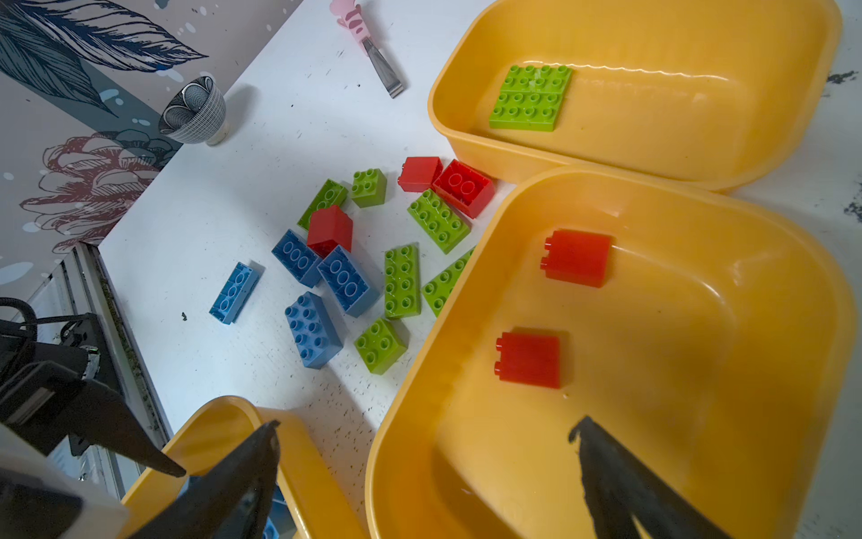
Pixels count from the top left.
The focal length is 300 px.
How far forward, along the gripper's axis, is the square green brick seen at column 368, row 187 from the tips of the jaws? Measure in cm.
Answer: I'd say 26.3 centimetres.
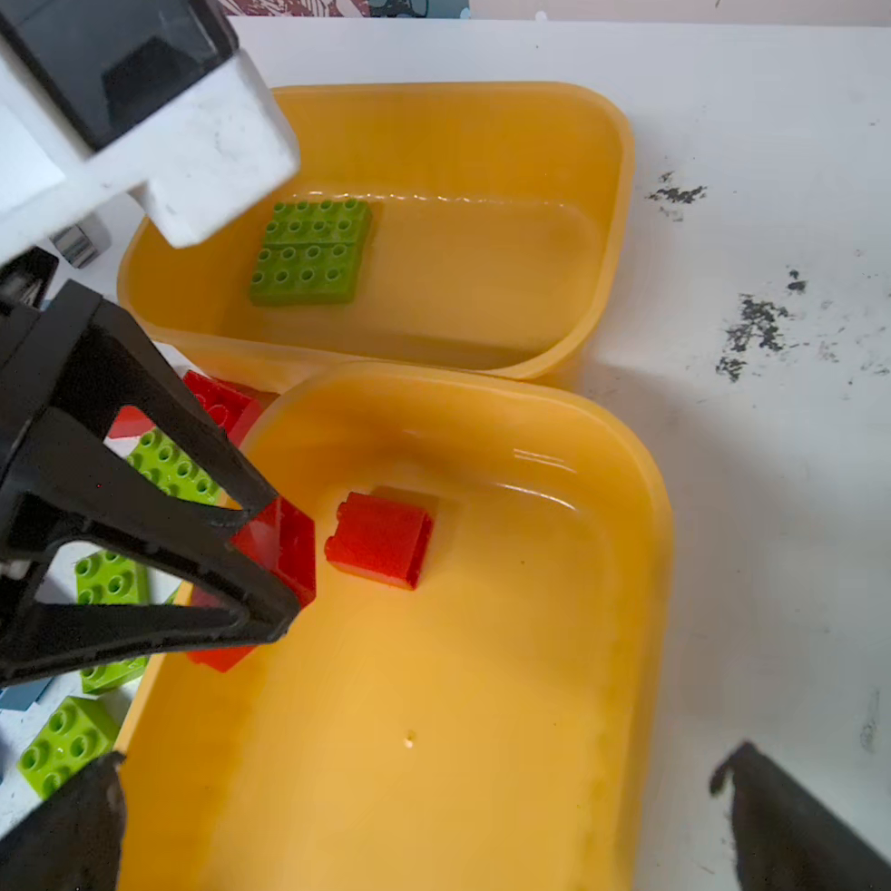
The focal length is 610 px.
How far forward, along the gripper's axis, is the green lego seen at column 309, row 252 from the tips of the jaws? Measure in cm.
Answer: I'd say 30.7 centimetres.
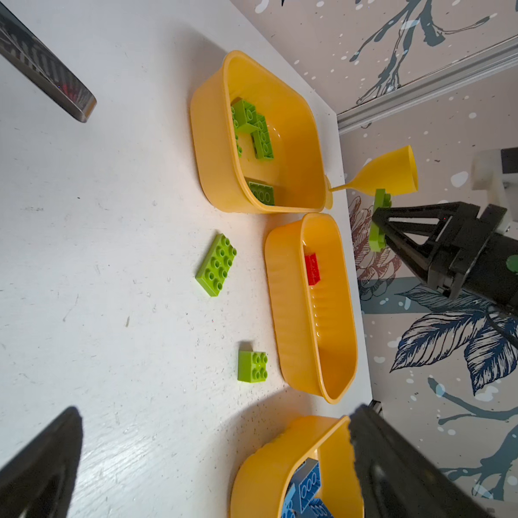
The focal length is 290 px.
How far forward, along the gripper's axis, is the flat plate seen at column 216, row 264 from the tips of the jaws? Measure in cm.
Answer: I'd say 22.5 centimetres.
